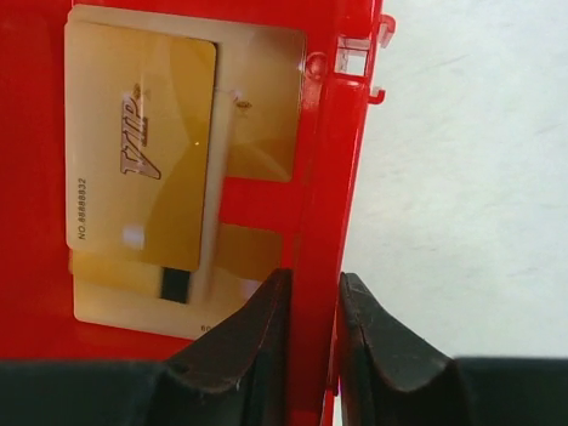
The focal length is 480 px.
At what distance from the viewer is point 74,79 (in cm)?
17.2

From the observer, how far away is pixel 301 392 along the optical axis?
11.5 cm

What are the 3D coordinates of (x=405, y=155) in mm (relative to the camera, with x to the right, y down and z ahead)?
(72, -34, 278)

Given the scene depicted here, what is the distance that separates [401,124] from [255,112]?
128 mm

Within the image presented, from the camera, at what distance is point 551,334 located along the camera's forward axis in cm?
35.1

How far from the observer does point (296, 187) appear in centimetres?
17.7

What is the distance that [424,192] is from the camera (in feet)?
0.941

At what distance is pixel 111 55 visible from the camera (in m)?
0.168

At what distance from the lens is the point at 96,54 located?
0.553ft

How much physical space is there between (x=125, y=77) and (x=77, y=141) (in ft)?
0.098

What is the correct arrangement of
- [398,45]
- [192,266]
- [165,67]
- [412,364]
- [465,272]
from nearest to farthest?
[412,364]
[165,67]
[192,266]
[398,45]
[465,272]

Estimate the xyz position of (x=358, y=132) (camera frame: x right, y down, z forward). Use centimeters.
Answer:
(1.6, -1.7, 10.1)

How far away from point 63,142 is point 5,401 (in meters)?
0.165

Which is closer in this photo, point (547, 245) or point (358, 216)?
point (358, 216)

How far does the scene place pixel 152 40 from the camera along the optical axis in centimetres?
16.6

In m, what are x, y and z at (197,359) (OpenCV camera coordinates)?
(-0.014, 0.024, 0.079)

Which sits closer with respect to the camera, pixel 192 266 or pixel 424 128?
pixel 192 266

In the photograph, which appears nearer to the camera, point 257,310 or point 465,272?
point 257,310

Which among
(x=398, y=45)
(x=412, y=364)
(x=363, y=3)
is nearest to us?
(x=412, y=364)

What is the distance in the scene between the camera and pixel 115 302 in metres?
0.196

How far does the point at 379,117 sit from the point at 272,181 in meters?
0.115

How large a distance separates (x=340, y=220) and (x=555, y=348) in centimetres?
33.6

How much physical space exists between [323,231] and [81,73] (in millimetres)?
114
